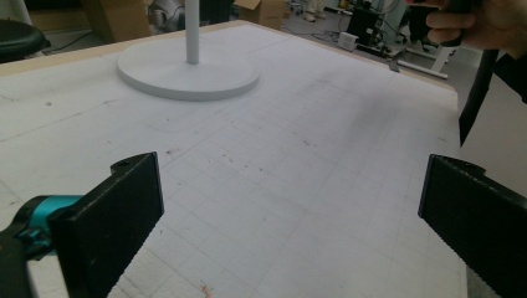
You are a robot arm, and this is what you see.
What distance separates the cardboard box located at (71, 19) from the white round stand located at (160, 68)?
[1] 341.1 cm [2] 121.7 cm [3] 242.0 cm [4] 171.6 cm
[3] 242.0 cm
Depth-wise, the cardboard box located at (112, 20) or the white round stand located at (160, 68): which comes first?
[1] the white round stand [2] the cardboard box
[1] the white round stand
